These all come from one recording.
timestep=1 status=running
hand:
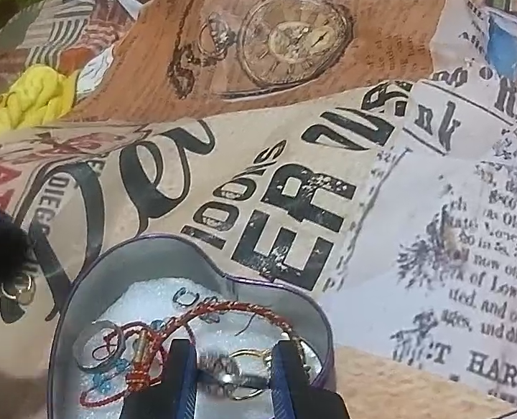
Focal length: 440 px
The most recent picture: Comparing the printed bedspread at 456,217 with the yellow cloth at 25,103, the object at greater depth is the yellow cloth.
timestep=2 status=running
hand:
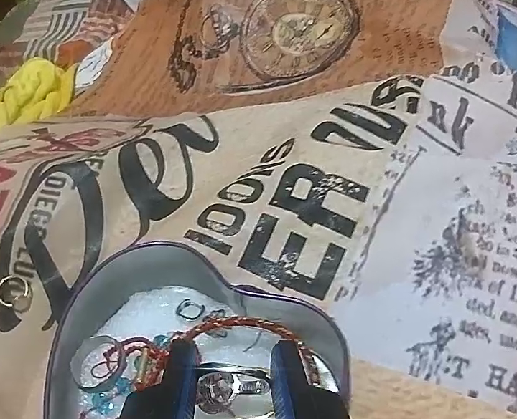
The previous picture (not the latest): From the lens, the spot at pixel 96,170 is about 25.7 centimetres away.
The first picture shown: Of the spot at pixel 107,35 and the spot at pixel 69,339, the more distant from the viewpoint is the spot at pixel 107,35.
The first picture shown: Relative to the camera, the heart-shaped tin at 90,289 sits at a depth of 16.5 centimetres.
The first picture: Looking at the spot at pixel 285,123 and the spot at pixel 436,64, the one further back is the spot at pixel 436,64.
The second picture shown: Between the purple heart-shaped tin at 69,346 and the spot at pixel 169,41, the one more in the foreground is the purple heart-shaped tin at 69,346.
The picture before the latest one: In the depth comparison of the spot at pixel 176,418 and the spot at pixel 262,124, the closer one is the spot at pixel 176,418.
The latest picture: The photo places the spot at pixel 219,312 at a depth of 15.5 centimetres.
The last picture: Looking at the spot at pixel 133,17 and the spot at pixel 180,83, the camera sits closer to the spot at pixel 180,83.
